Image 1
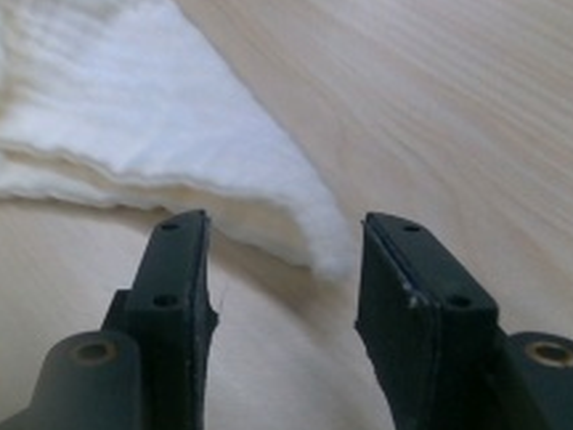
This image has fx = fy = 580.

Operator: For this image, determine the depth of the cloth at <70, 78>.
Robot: 18.2 centimetres.
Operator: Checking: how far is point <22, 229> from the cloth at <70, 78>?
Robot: 5.5 centimetres.
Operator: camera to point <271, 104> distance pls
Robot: 18.5 centimetres.
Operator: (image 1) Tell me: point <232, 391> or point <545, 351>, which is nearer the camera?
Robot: Point <545, 351>.
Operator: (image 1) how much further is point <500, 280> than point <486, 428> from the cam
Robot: 7.6 centimetres.
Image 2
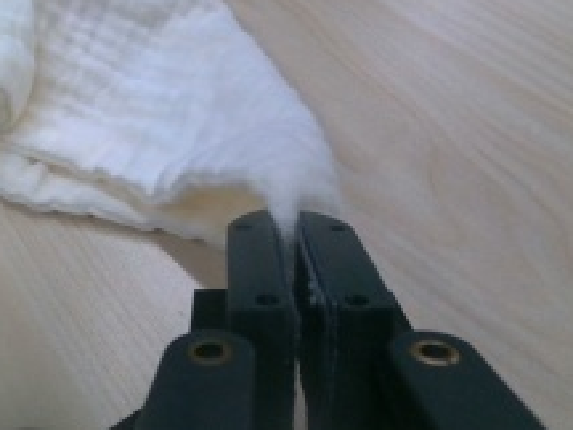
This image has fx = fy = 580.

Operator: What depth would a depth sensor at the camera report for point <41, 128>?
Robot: 16.5 centimetres.
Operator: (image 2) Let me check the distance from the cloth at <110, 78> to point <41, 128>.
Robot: 2.7 centimetres.
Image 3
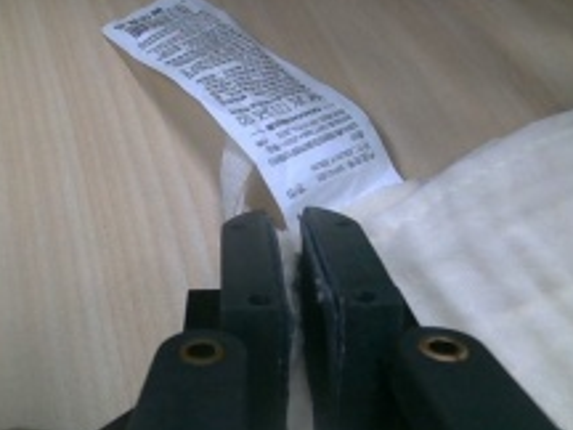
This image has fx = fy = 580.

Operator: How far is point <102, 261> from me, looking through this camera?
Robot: 12.4 centimetres.
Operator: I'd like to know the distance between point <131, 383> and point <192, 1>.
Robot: 11.2 centimetres.
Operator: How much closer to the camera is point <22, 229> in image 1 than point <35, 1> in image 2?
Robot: 2.3 centimetres.
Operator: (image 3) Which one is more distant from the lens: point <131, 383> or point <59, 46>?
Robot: Point <59, 46>.
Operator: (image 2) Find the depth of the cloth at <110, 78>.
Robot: 17.6 centimetres.
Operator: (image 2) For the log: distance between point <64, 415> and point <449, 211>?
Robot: 10.5 centimetres.
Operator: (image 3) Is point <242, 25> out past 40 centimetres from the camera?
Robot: No.
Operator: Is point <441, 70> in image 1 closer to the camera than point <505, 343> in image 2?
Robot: No.
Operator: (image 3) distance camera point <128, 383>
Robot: 10.9 centimetres.
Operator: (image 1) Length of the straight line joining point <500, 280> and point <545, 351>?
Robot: 8.1 centimetres.
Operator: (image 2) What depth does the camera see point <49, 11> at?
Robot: 18.0 centimetres.
